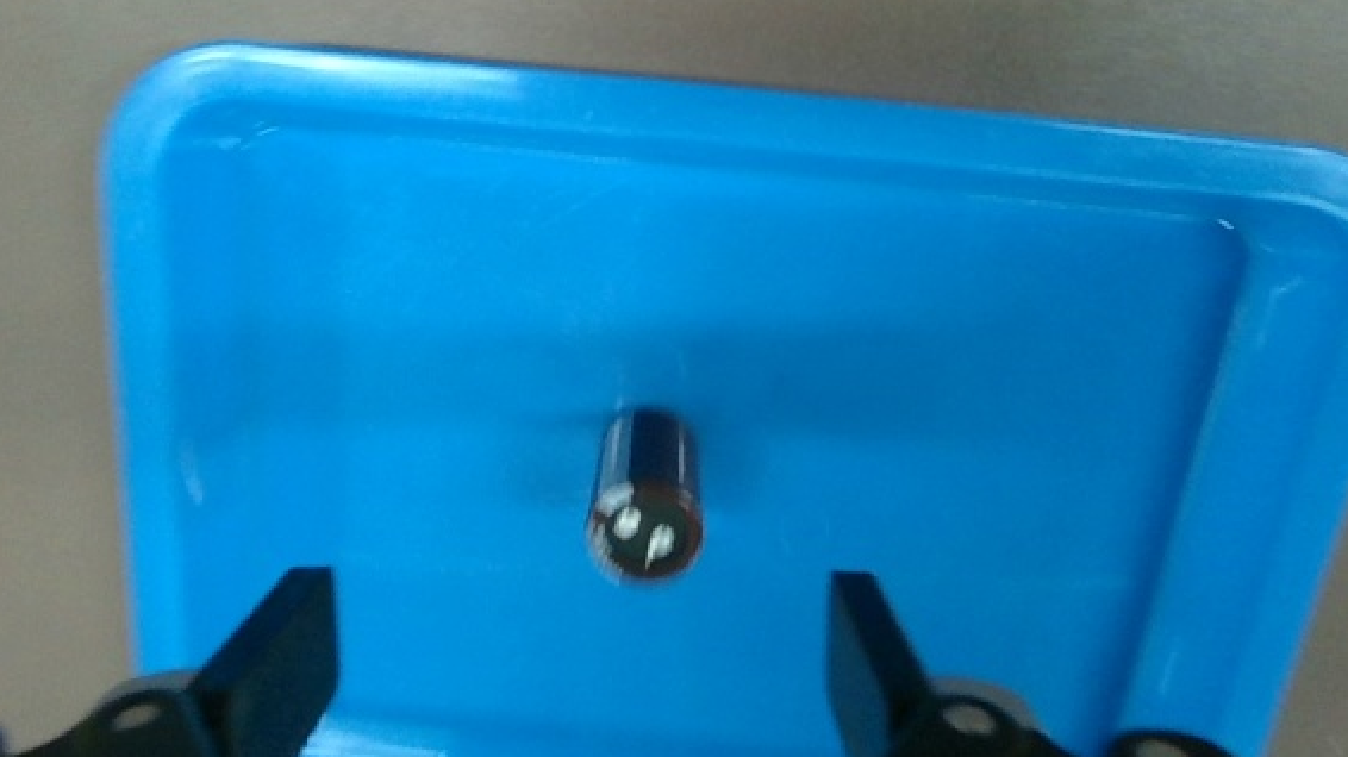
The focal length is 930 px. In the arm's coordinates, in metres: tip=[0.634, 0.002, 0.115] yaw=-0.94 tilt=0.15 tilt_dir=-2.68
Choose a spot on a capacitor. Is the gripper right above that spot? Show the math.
Capacitor: pixel (644, 510)
Spot straight below the gripper: (614, 398)
Error right in the image ≈ 0.010 m
Error up in the image ≈ -0.013 m
Image right, in the arm's axes = (cos(yaw), sin(yaw)) = (cos(-0.94), sin(-0.94)) = (0.590, -0.808)
Image up, in the arm's axes = (-sin(yaw), cos(yaw)) = (0.808, 0.590)
Move = error right · image right + error up · image up = 0.010 · (0.590, -0.808) + (-0.013) · (0.808, 0.590) = (-0.005, -0.016) m
Target = tip + move = (0.634, 0.002) + (-0.005, -0.016) = (0.629, -0.014) m
Distance to move = √((-0.005)² + (-0.016)²) = 0.017 m
Lined up (within 0.02 m)? 0.017 < 0.02, so yes
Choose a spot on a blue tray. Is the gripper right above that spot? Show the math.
Blue tray: pixel (1041, 372)
Spot straight below the gripper: (614, 398)
Error right in the image ≈ 0.126 m
Error up in the image ≈ 0.008 m
Image right, in the arm's axes = (cos(yaw), sin(yaw)) = (cos(-0.94), sin(-0.94)) = (0.590, -0.808)
Image up, in the arm's axes = (-sin(yaw), cos(yaw)) = (0.808, 0.590)
Move = error right · image right + error up · image up = 0.126 · (0.590, -0.808) + 0.008 · (0.808, 0.590) = (0.081, -0.097) m
Target = tip + move = (0.634, 0.002) + (0.081, -0.097) = (0.715, -0.095) m
Distance to move = √(0.081² + (-0.097)²) = 0.126 m
Lined up (within 0.02 m)? 0.126 ≥ 0.02, so no
